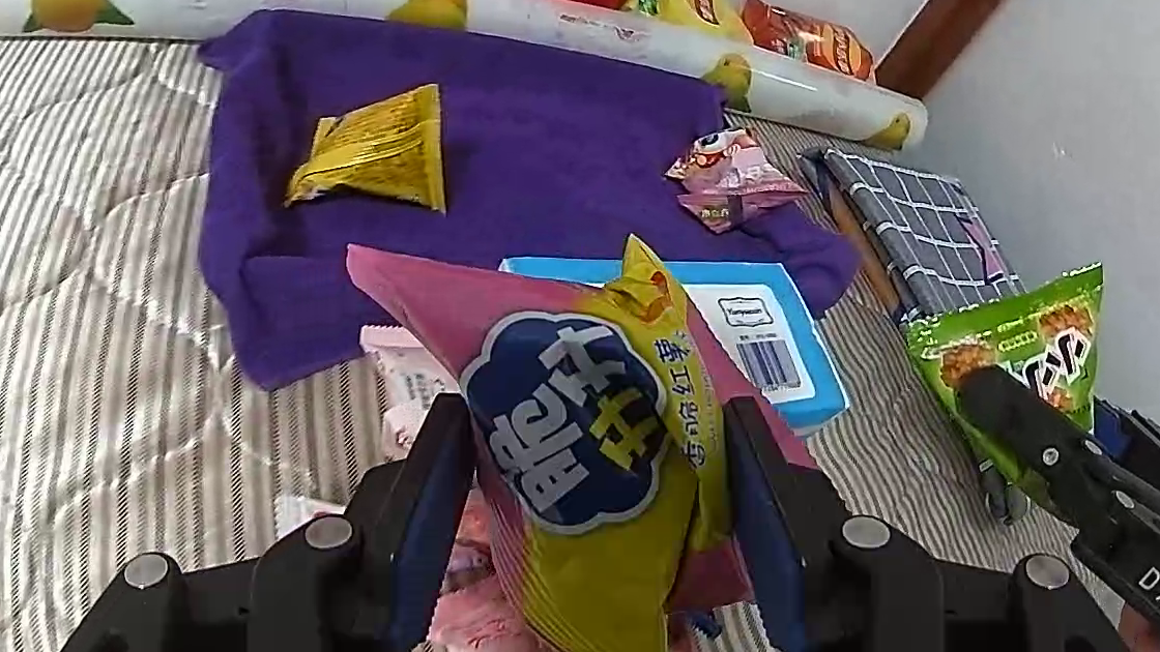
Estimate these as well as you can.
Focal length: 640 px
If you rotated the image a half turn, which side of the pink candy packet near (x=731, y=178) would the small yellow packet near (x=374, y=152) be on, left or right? right
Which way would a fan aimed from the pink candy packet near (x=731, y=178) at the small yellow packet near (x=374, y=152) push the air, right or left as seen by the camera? left
